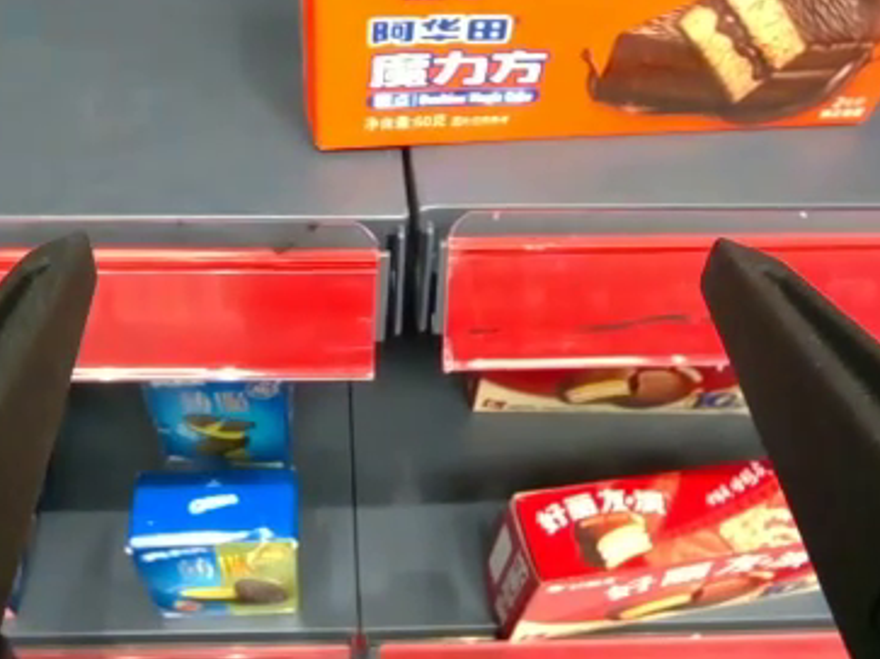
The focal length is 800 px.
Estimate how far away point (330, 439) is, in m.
0.615
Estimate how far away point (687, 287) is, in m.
0.226
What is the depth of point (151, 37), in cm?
27.5
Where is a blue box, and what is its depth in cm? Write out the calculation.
Pixel: (214, 519)
Edge pixels: (129, 542), (296, 542)
Span in pixels = 296 - 129 = 167 px
True span ~ 9.4 cm
Depth = focal length * true span / span in pixels = 800 * 9.4 / 167 = 45.0 cm
